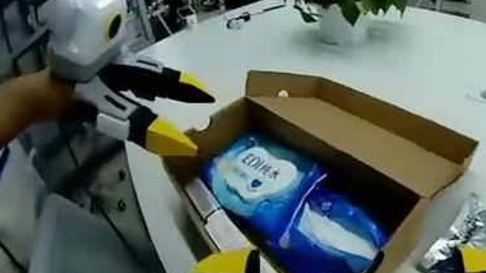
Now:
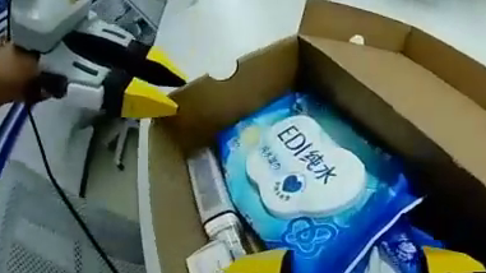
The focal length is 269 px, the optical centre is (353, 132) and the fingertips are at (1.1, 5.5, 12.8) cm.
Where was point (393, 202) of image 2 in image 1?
[312, 178]
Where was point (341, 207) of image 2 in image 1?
[285, 189]
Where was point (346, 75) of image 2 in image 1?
[278, 118]
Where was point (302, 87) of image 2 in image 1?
[253, 129]
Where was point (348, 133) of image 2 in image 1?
[284, 150]
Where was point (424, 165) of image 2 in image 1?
[332, 161]
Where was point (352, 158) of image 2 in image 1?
[288, 164]
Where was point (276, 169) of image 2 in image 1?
[245, 178]
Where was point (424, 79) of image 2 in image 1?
[329, 111]
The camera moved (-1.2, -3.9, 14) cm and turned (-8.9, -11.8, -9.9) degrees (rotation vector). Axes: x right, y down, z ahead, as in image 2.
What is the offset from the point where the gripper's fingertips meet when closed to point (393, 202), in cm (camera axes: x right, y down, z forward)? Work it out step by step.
Match in image 1: (312, 178)
Lens distortion: small
Without the rotation = (312, 178) rotated by (8.9, 11.8, 9.9) degrees = (364, 133)
Disparity in y = 133 - 202 = -69 px
Pixels from centre = 133 - 132 = 1 px
Depth = (focal length * move down - pixels from centre * move ahead) / disparity = (269 * (-3.9) - 1 * 14) / (-69) = (-1049.1 - 14) / (-69) = -1063.1 / (-69) = 15.4 cm
Right of the camera = (x - centre x) * depth / focal length = (393 - 353) * 15.4 / 269 = 2.3 cm
Down from the camera = (y - centre y) * depth / focal length = (202 - 132) * 15.4 / 269 = 4.0 cm
Offset = (right, down, depth) - fingertips = (2.3, 4.0, 15.4) - (1.1, 5.5, 12.8) = (1.2, -1.5, 2.6) cm
Would the fingertips close on that exact spot? no
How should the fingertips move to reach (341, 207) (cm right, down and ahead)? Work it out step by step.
Match in image 1: (285, 189)
Lens distortion: small
Without the rotation = (285, 189) rotated by (8.9, 11.8, 9.9) degrees = (338, 138)
Disparity in y = 138 - 207 = -69 px
Pixels from centre = 138 - 132 = 6 px
Depth = (focal length * move down - pixels from centre * move ahead) / disparity = (269 * (-3.9) - 6 * 14) / (-69) = (-1049.1 - 84) / (-69) = -1133.1 / (-69) = 16.4 cm
Right of the camera = (x - centre x) * depth / focal length = (341 - 353) * 16.4 / 269 = -0.7 cm
Down from the camera = (y - centre y) * depth / focal length = (207 - 132) * 16.4 / 269 = 4.6 cm
Offset = (right, down, depth) - fingertips = (-0.7, 4.6, 16.4) - (1.1, 5.5, 12.8) = (-1.8, -0.9, 3.6) cm
Would the fingertips close on that exact spot? no
